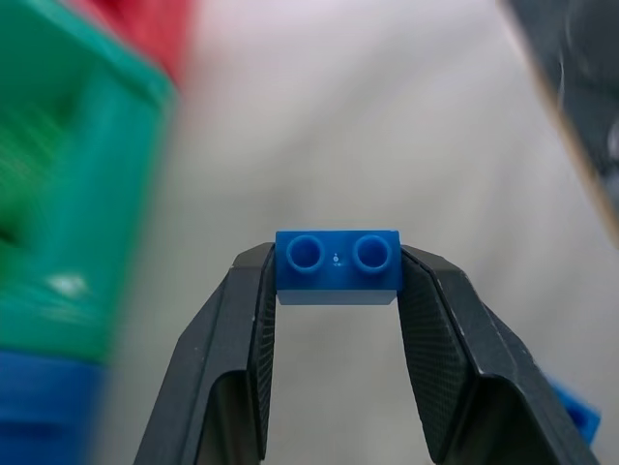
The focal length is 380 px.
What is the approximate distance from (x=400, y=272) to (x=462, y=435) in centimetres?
3.7

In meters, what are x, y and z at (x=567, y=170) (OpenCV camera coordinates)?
(0.119, -0.029, 0.173)

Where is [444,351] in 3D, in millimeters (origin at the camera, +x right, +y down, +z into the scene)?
(23, 20, 65)

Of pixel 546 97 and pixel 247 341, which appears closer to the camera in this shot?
pixel 247 341

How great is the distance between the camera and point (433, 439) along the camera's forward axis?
0.225 feet

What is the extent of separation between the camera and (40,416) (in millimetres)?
99

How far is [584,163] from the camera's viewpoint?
0.573 feet

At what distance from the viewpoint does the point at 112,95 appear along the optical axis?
0.512ft

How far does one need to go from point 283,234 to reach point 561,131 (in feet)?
0.554

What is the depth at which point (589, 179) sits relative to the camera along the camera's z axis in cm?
16.9

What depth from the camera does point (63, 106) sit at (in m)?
0.165

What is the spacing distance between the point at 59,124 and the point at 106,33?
50 mm

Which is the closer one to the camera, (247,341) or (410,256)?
(247,341)

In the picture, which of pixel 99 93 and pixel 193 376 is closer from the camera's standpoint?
pixel 193 376

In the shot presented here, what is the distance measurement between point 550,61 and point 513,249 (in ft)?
0.438

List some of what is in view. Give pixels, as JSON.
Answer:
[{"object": "green bin", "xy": [73, 194]}]

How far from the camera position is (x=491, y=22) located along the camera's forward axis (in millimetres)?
238

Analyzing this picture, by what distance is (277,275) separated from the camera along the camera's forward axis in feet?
0.303
